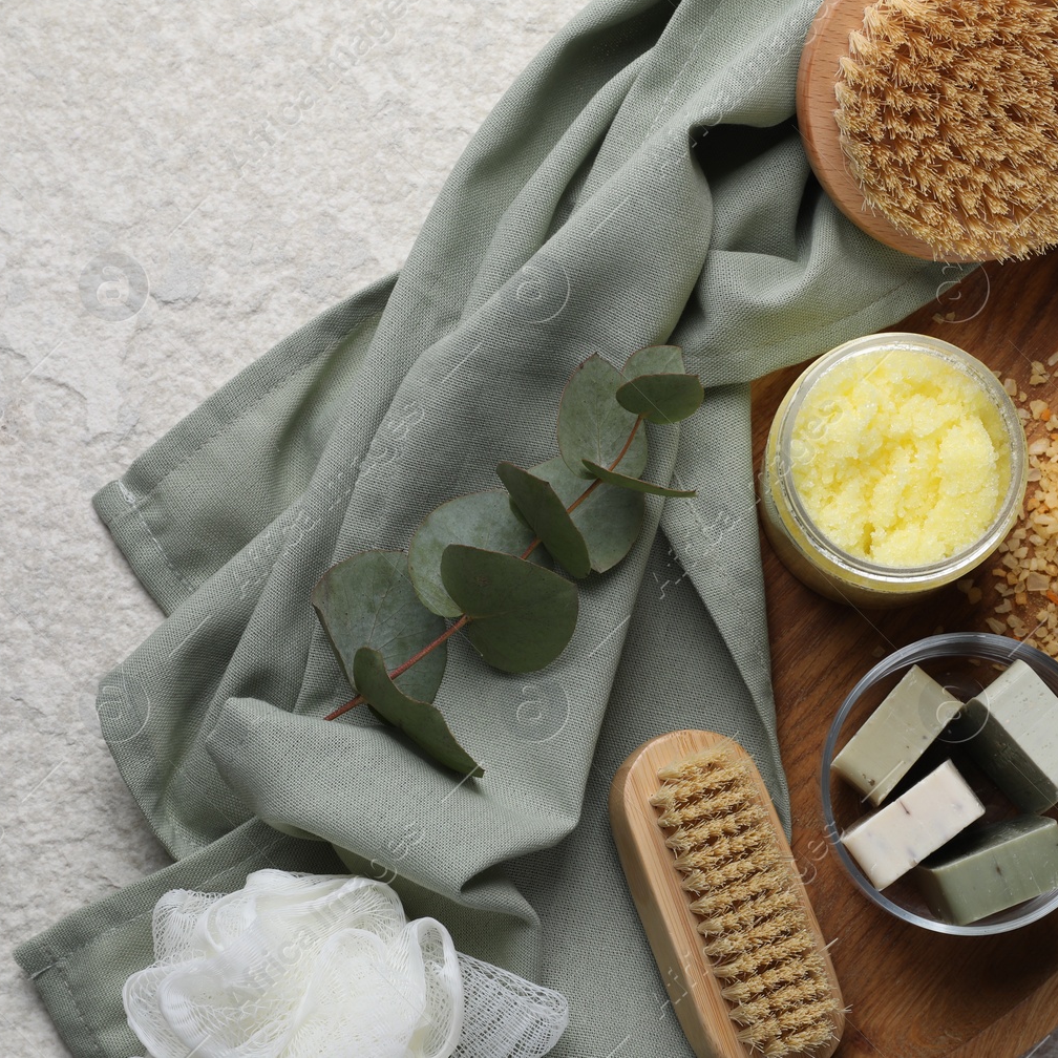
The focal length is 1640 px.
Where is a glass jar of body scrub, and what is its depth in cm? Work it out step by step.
Location: (891, 469)
Endpoints: (807, 584), (975, 358)
Size in pixels = sqrt((975 - 807)**2 + (584 - 358)**2) = 282 px
Actual size ~ 7.3 cm
Distance = focal length * actual size / size in pixels = 1640 * 7.3 / 282 = 42.5 cm
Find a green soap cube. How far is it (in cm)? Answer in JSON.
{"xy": [996, 870], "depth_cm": 42.2}
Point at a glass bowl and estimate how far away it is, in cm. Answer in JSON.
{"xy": [965, 684], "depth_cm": 45.9}
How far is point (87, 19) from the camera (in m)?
0.49
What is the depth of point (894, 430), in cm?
42.8
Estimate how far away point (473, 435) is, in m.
0.44
